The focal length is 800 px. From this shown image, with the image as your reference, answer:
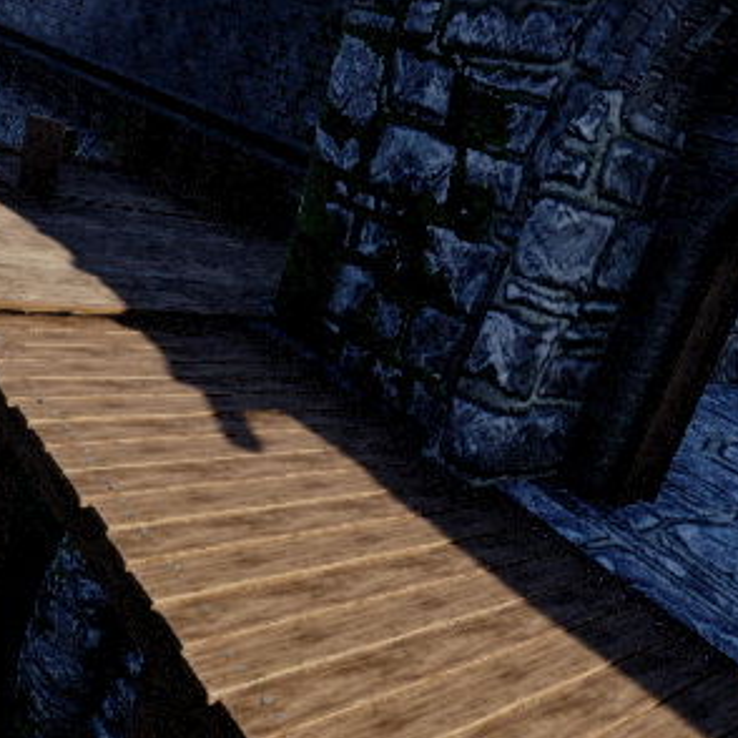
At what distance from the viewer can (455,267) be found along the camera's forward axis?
6.39m

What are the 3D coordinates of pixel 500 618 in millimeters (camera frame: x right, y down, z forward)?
(767, 1440, 4528)

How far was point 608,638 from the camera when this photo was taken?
15.2ft

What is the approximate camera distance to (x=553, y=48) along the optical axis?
5.68 meters

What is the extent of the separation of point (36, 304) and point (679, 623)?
18.0 ft

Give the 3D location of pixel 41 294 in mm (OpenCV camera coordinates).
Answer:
(-2807, -624, 7117)

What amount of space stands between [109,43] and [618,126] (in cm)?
1217

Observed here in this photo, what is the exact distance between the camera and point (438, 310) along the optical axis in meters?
6.54

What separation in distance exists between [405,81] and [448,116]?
64cm

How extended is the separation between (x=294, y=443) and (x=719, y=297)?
332 cm

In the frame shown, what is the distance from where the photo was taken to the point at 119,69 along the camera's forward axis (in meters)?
14.5

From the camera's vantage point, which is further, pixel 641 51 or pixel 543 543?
pixel 543 543

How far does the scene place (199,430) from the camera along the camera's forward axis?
575 centimetres

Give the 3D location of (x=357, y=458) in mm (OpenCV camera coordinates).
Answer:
(-68, 681, 6025)

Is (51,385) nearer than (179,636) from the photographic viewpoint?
No

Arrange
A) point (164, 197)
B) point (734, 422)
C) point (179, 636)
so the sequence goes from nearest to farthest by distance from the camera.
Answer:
point (179, 636) → point (734, 422) → point (164, 197)

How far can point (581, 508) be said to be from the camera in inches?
240

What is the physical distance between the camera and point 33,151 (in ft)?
32.8

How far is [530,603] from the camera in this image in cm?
476

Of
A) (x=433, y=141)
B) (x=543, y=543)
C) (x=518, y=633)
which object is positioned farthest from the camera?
(x=433, y=141)

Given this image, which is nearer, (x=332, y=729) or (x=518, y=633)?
(x=332, y=729)

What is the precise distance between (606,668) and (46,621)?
7.09 meters

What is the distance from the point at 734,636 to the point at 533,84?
158 inches
